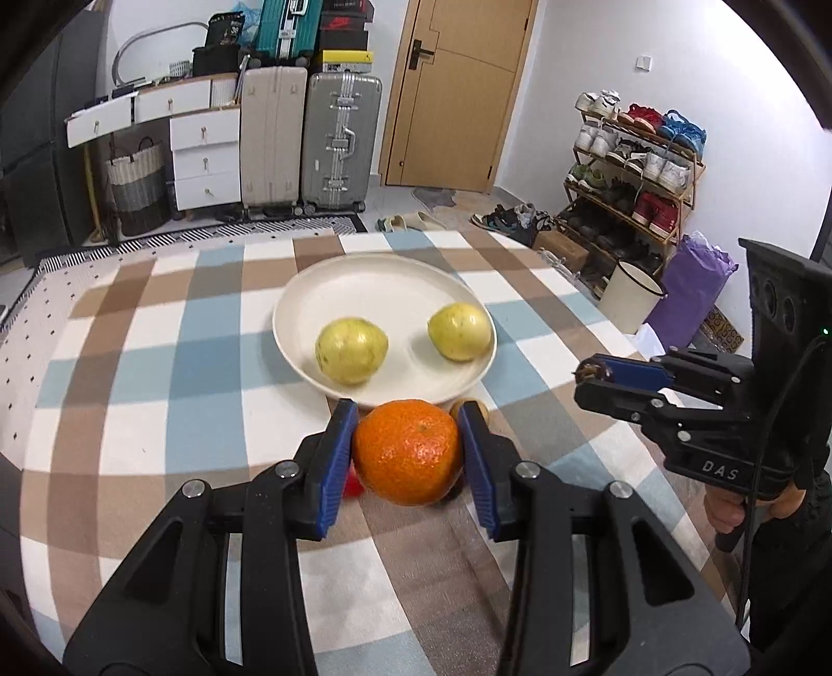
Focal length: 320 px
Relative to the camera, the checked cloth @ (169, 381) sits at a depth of 20.8 centimetres.
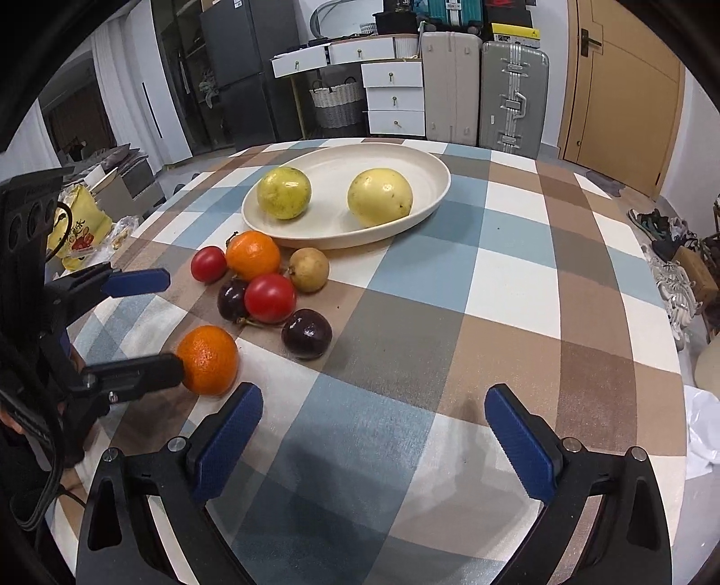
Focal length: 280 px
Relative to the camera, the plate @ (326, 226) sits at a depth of 22.7 centimetres.
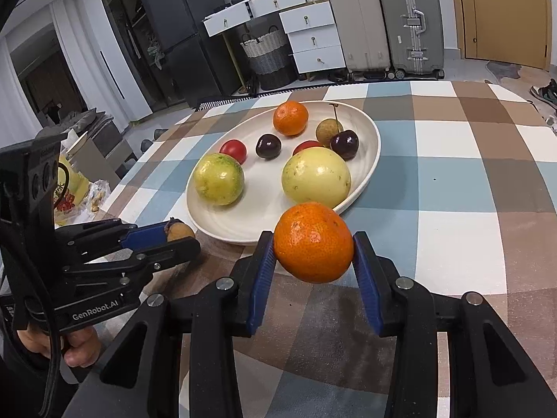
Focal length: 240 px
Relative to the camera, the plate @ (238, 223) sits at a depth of 20.3 centimetres.
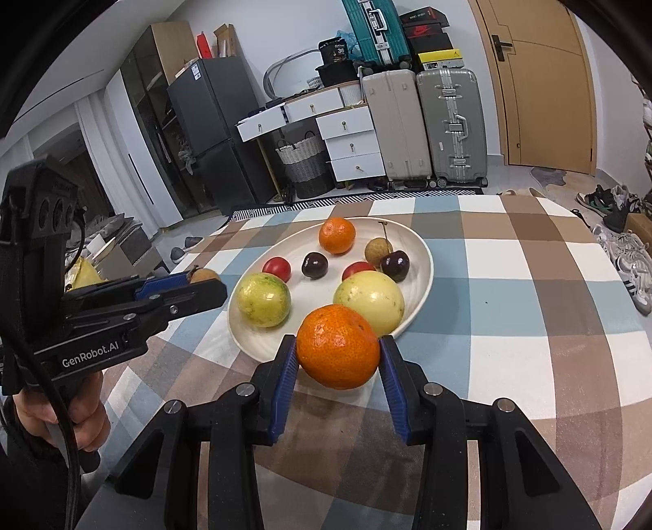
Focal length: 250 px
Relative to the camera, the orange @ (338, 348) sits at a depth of 10.0 centimetres.
